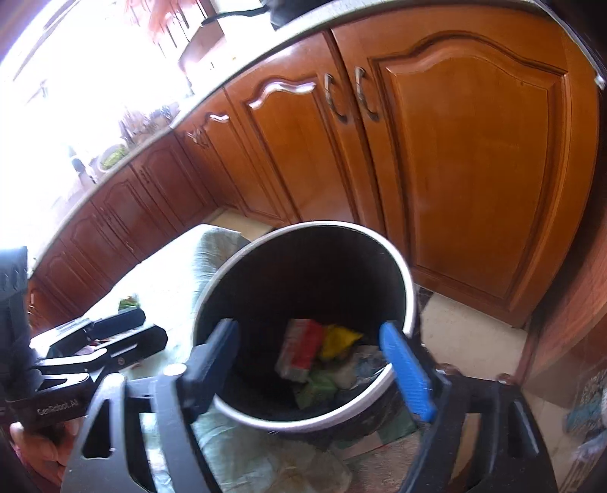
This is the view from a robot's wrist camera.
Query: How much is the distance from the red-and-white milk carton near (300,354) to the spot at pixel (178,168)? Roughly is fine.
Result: 151 cm.
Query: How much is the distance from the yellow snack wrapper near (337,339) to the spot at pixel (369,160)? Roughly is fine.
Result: 37 cm.
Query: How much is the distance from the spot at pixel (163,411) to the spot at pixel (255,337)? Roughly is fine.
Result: 22 cm.
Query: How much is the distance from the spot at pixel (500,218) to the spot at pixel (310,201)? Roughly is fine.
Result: 56 cm.
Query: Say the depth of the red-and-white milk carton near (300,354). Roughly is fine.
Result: 28 cm.
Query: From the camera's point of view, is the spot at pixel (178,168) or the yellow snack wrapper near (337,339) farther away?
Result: The spot at pixel (178,168).
